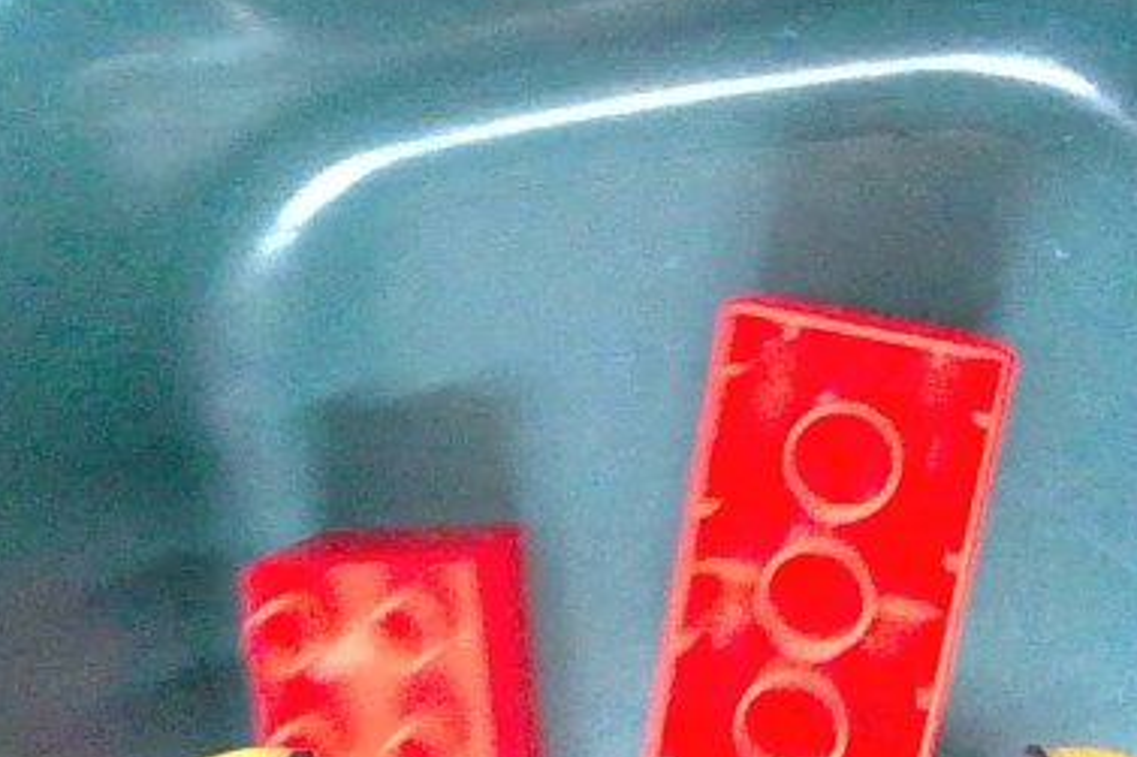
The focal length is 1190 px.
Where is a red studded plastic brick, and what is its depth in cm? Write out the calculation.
Pixel: (848, 444)
Endpoints: (678, 569), (956, 624)
Apparent size = √((956 − 678)² + (624 − 569)²) = 283 px
True size ≈ 3.2 cm
Depth = focal length × true size / apparent size = 1190 × 3.2 / 283 = 13.5 cm
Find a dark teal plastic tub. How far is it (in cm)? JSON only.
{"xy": [324, 182], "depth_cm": 16.0}
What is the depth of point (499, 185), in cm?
15.8
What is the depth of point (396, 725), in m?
0.148
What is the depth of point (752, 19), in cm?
14.0
